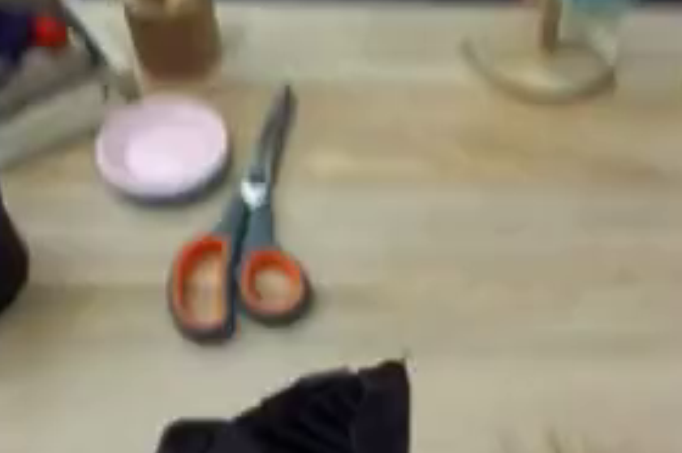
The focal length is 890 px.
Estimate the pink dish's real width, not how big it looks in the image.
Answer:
Around 0.079 m across.
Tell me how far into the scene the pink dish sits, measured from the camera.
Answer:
Somewhere near 0.559 m.
